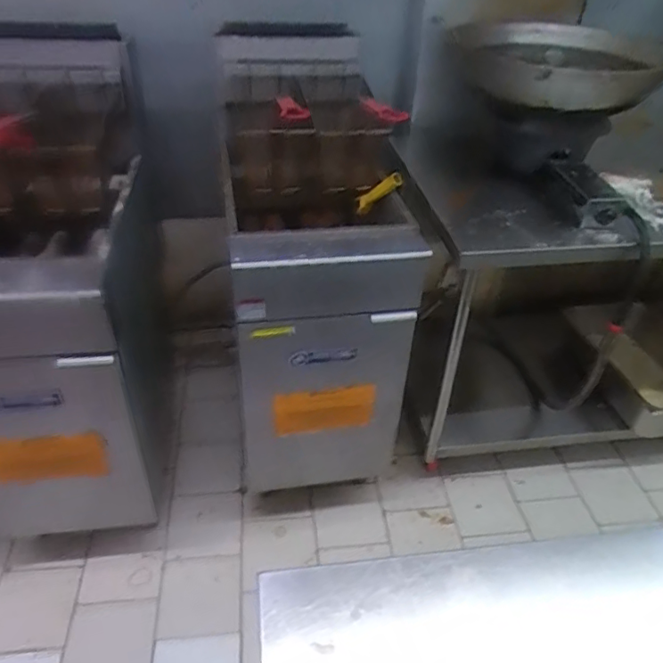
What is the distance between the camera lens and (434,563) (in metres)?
0.637

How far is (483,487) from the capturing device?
1.788 metres

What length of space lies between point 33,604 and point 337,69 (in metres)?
1.716

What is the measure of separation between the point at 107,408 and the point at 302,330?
1.505ft

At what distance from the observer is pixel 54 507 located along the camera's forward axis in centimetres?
140.6

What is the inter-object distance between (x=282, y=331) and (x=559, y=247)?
65.0 cm

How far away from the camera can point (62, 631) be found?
4.718 feet

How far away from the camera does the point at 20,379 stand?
3.816 ft

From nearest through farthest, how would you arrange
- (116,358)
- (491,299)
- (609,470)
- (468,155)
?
(116,358) → (468,155) → (609,470) → (491,299)

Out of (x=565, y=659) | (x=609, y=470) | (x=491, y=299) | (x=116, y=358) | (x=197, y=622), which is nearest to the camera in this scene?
(x=565, y=659)

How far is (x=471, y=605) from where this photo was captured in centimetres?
61.0

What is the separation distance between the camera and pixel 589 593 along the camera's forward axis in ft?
2.064

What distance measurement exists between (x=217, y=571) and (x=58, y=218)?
1.061 m

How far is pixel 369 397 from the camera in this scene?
1.414 meters

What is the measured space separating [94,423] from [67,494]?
0.811 feet

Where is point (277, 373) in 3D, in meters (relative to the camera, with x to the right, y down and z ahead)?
(-0.124, 0.097, 1.308)

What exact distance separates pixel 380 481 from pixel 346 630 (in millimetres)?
1228

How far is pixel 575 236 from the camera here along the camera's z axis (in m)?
1.292

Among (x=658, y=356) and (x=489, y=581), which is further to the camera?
(x=658, y=356)

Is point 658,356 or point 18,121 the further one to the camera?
point 658,356

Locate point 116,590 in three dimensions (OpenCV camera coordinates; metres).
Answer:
(-0.573, 0.690, 1.516)

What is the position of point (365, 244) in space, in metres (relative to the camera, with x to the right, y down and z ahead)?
(0.071, -0.179, 1.171)

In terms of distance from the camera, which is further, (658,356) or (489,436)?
(658,356)
